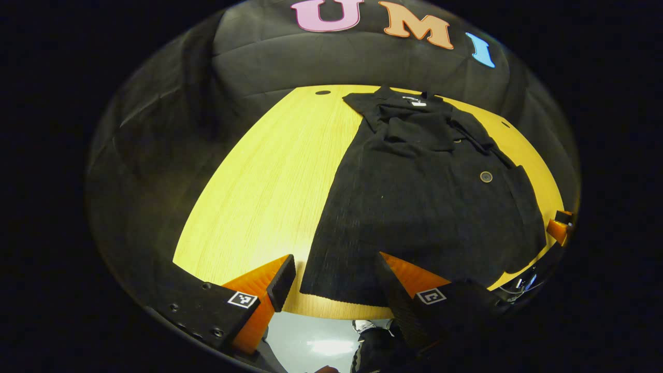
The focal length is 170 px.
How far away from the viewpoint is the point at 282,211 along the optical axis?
17.8 centimetres

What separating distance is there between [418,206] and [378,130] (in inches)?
5.70

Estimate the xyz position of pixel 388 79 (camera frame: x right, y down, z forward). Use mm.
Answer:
(244, -530, 519)

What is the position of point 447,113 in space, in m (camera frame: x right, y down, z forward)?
(0.230, -0.168, 0.231)

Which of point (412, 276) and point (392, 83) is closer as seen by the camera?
point (412, 276)

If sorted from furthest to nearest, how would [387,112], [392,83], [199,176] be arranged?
[392,83] → [199,176] → [387,112]

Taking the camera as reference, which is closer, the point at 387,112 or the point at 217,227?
the point at 217,227

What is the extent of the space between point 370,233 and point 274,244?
0.320 feet

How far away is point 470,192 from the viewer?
0.516ft

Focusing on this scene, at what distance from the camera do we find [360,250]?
0.139m

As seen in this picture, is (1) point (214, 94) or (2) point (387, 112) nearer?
(2) point (387, 112)

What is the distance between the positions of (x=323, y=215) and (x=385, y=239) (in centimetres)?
6.8

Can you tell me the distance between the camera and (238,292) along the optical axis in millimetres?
65

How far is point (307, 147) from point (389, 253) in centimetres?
20.5

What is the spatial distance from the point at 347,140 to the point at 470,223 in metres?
0.226

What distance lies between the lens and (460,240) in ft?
0.411

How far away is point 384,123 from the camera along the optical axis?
251mm

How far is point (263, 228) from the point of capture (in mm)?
165

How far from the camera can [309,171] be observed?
0.216m

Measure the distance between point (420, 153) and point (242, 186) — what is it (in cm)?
25.9

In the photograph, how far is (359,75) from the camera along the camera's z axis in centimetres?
52.1

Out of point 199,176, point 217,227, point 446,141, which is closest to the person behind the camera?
point 217,227

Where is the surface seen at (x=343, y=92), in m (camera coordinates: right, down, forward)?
(0.038, -0.354, 0.447)
